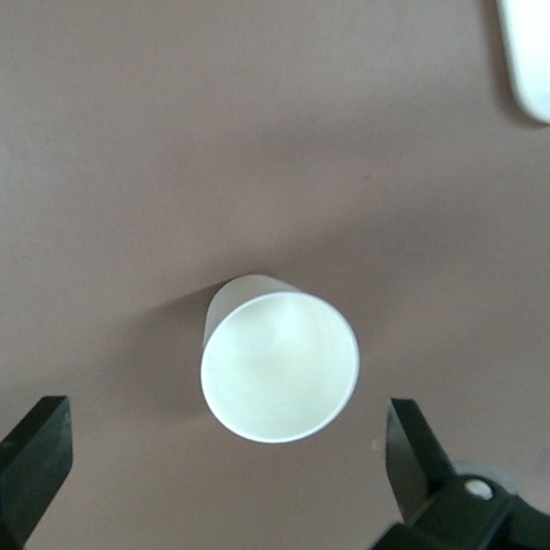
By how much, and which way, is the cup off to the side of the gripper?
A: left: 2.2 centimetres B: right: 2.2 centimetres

B

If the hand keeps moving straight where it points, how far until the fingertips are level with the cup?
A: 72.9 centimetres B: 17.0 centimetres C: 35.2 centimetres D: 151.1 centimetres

B

